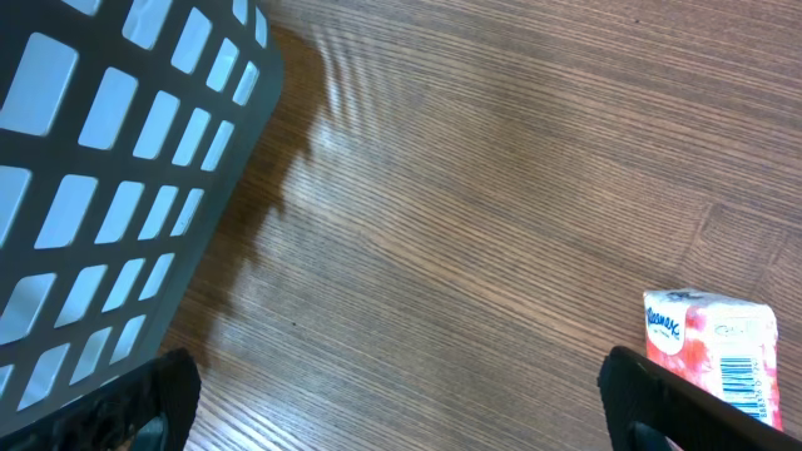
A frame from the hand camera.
Q: Sideways distance, fingertips to the barcode (millimeters)? No need to be exact.
A: 135 mm right
Q: tool tip to the crinkled red snack packet, distance please
(in millimeters) No need to be exact.
A: 143 mm
Q: Determine the axial distance between the fingertips and the barcode. (in millimeters) No need to be exact.
A: 45 mm
Q: In this camera frame, is the barcode above or below where the gripper is pointing, i.e. should it move up or down?
A: down
